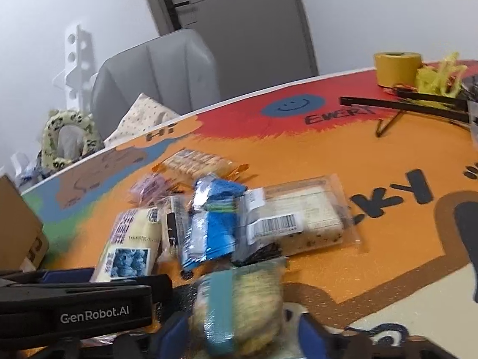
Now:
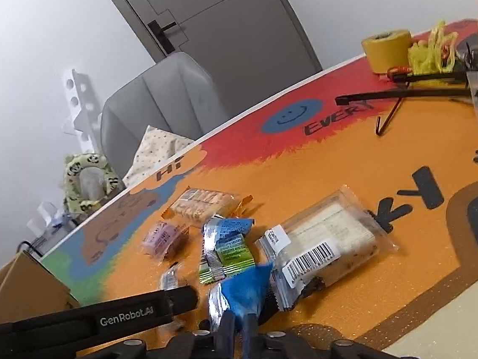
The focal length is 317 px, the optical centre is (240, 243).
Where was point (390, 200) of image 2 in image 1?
[383, 190]
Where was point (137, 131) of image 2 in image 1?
[129, 96]
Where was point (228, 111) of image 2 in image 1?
[223, 94]
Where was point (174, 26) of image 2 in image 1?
[186, 4]
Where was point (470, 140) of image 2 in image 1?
[462, 156]
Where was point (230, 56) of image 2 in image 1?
[233, 46]
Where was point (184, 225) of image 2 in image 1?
[175, 179]
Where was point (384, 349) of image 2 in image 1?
[369, 316]
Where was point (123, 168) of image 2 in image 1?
[107, 130]
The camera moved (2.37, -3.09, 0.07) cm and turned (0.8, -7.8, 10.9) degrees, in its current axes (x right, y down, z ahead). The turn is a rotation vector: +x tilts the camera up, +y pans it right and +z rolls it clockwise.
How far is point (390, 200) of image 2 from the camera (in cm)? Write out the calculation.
Match in image 1: (383, 190)
Lens distortion: too large to triangulate
Depth by eye ≈ 21.7 cm
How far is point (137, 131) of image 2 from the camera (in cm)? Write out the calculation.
Match in image 1: (129, 96)
Lens distortion: too large to triangulate
Depth by eye ≈ 103.4 cm
